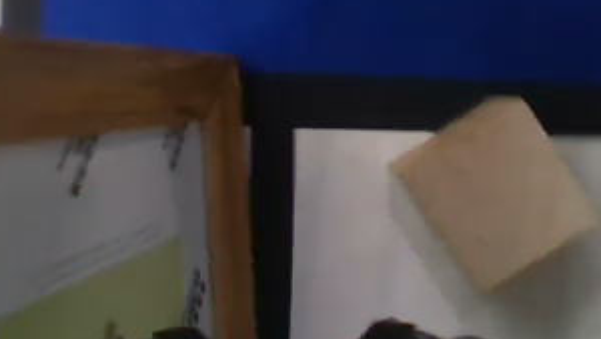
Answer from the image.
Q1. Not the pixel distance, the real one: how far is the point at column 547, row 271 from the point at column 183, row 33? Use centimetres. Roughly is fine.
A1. Roughly 20cm in a straight line.

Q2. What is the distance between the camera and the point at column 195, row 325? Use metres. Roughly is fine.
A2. The depth is 0.37m.

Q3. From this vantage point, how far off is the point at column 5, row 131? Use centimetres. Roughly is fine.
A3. 24cm or so.

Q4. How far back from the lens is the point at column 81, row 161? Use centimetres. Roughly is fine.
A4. It's roughly 28cm from the lens.

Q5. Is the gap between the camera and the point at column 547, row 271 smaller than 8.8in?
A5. no

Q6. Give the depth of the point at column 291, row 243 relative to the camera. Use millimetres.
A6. The camera is 430mm from the point at column 291, row 243.

